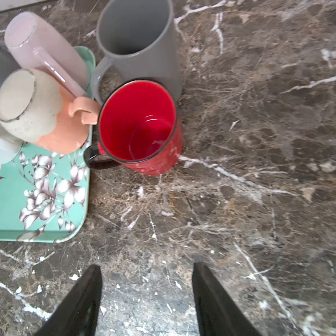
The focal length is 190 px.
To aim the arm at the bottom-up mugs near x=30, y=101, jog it 133 millimetres to the left and 52 millimetres up.
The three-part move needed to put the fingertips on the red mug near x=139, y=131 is 8 millimetres to the left, 6 millimetres up and 205 millimetres forward.
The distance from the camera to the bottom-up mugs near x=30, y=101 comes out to 217 millimetres.
